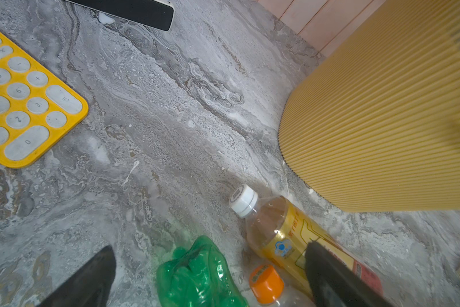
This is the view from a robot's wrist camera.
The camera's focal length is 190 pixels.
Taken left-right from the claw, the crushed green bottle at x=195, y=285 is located one centimetre left.
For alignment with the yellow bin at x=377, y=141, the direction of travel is right.
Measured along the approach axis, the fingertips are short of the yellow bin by twelve centimetres.
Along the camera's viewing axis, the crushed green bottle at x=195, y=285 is fifteen centimetres out.
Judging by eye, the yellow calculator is seventeen centimetres from the camera.
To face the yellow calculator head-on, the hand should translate eighteen centimetres left and four centimetres up.
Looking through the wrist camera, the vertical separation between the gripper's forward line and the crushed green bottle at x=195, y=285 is seven centimetres down.
